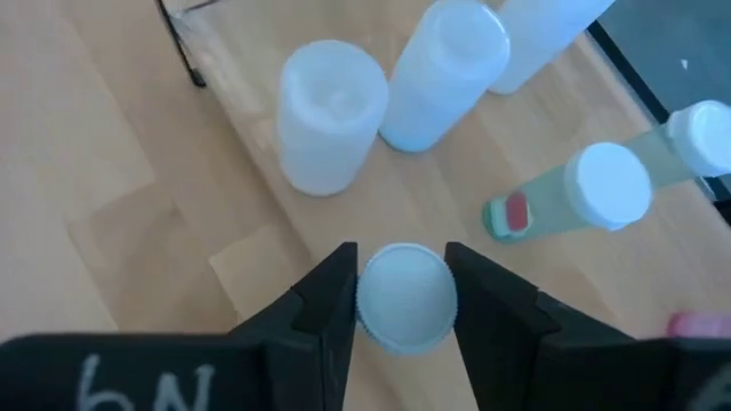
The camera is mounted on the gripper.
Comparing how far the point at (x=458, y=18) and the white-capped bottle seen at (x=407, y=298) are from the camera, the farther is the point at (x=458, y=18).
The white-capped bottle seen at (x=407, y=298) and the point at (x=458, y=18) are 0.090 meters apart.
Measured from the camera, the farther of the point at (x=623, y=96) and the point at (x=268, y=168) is the point at (x=623, y=96).
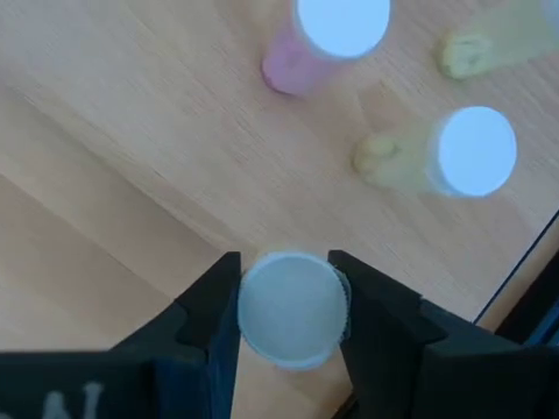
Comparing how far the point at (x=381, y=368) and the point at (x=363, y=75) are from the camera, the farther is the point at (x=363, y=75).
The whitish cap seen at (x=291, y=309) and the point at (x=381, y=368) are 0.024 meters apart.
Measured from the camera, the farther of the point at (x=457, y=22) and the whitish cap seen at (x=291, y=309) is the point at (x=457, y=22).
